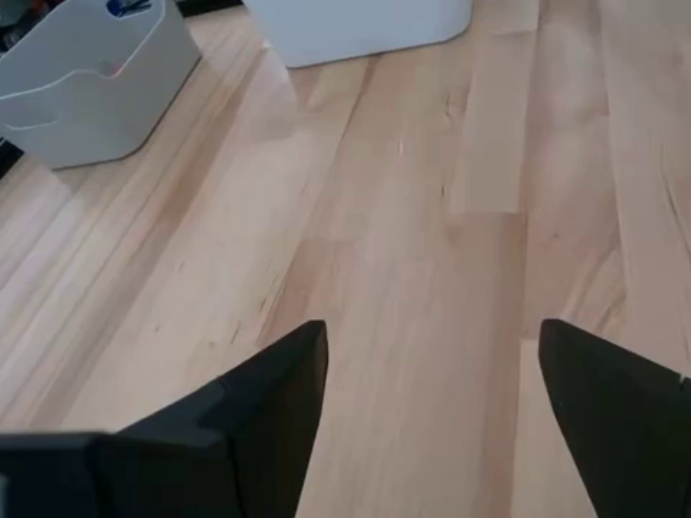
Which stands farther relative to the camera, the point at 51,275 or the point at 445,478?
the point at 51,275

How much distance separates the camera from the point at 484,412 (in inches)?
7.80

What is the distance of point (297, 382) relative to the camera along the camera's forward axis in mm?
84

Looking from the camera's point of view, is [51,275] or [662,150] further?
[51,275]

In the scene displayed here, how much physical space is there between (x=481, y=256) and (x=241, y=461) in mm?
207

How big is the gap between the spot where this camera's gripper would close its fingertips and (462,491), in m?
0.108

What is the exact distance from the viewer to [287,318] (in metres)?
0.271

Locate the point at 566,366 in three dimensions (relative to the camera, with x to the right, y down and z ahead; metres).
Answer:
(0.044, 0.021, 0.088)

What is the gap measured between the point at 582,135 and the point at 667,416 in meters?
0.257

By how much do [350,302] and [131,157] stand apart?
0.992 feet

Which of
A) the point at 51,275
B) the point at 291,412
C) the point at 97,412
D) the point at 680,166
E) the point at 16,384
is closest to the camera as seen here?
the point at 291,412

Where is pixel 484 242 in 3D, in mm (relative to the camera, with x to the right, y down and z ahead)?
(77, -9, 253)

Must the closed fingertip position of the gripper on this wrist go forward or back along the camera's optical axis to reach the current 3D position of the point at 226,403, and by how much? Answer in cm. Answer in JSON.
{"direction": "back", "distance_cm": 3.8}

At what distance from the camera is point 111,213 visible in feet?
1.339

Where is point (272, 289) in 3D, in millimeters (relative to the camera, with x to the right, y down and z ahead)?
(-43, 19, 289)

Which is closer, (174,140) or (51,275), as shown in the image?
(51,275)

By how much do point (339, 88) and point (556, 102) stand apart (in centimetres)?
18.3

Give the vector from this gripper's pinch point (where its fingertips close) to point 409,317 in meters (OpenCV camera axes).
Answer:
(0.012, 0.010, 0.134)

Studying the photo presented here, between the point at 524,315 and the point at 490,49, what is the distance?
244 mm

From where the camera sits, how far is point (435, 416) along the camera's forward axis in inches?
8.07

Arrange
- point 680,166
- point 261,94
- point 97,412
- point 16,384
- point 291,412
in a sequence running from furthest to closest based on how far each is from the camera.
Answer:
point 261,94 > point 16,384 > point 97,412 > point 680,166 > point 291,412

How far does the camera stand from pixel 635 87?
28.3 cm

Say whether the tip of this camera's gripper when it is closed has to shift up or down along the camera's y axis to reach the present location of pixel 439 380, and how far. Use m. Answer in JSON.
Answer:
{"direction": "down", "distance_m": 0.037}

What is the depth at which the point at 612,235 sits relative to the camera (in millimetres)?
226

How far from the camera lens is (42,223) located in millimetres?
438

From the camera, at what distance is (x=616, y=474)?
0.072 metres
